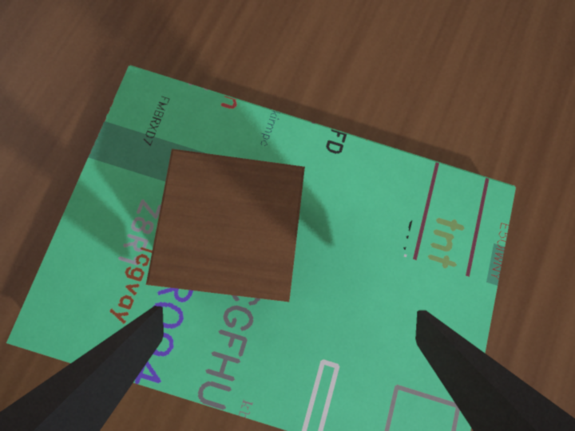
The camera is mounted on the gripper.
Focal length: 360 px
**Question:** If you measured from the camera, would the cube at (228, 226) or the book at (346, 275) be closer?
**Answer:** The cube

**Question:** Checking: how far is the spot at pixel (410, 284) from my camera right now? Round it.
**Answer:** 15 cm

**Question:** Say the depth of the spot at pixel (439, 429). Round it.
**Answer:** 14 cm

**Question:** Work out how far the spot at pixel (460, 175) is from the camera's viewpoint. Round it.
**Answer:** 16 cm

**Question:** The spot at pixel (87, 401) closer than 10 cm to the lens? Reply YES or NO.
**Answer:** YES

